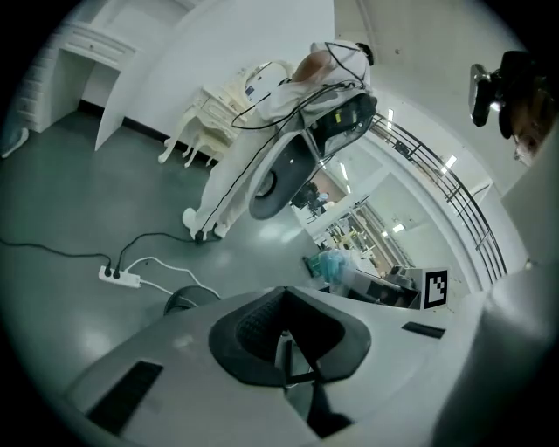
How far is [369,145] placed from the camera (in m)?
2.535

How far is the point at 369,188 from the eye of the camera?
2.463 m

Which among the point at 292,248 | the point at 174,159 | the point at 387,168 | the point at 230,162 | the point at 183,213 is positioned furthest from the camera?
the point at 387,168

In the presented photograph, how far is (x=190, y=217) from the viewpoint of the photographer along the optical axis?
31.20 inches

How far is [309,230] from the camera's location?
3.014 m

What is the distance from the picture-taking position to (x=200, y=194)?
3.618 ft

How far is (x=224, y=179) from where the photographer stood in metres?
0.599

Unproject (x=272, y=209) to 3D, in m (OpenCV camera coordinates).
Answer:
(-0.054, -0.077, 0.732)

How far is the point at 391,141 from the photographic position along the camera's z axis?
2.519 meters

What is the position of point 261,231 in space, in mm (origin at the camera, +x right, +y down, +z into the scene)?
(-252, 107, 1560)

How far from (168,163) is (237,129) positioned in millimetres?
732

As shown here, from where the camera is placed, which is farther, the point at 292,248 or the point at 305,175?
the point at 292,248

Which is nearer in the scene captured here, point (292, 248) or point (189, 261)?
point (189, 261)

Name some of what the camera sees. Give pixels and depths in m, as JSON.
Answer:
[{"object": "cream carved table", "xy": [220, 106], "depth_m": 0.800}]

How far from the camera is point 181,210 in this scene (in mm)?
835

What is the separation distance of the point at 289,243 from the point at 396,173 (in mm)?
2678

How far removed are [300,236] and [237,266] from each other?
5.746 feet

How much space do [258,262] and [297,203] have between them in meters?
2.798
